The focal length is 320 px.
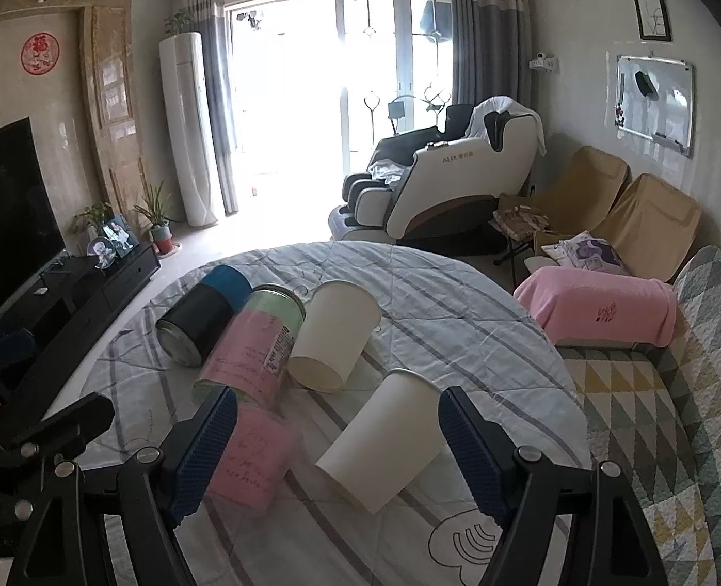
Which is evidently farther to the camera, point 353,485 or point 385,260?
point 385,260

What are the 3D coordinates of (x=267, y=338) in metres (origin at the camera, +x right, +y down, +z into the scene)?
(-0.075, 0.037, 0.249)

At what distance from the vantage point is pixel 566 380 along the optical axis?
0.277 meters

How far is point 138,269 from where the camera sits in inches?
62.34

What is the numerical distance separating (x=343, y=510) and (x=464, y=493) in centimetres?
8.8

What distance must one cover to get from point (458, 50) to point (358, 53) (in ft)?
2.711

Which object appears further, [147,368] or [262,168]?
[262,168]

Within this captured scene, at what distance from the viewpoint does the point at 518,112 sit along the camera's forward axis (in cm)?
153.3

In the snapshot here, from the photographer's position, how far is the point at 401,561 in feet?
0.487

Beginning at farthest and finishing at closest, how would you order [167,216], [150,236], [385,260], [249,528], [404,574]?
1. [167,216]
2. [150,236]
3. [385,260]
4. [249,528]
5. [404,574]

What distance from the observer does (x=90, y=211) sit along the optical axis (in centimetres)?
137.2

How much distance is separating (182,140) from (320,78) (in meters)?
1.314

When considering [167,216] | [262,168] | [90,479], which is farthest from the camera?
[262,168]

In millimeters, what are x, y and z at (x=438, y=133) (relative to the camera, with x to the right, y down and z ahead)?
(561, -1119, 1995)

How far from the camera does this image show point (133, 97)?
1484mm

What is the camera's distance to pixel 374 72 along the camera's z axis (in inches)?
86.77

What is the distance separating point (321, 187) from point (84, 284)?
2.245 metres

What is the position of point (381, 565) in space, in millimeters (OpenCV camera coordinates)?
(18, 171, 147)

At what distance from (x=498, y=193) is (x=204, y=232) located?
2.154 meters

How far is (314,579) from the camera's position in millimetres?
137

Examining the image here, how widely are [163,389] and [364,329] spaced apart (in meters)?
0.207

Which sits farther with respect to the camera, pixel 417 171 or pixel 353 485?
pixel 417 171

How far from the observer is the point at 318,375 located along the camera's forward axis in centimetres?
25.4
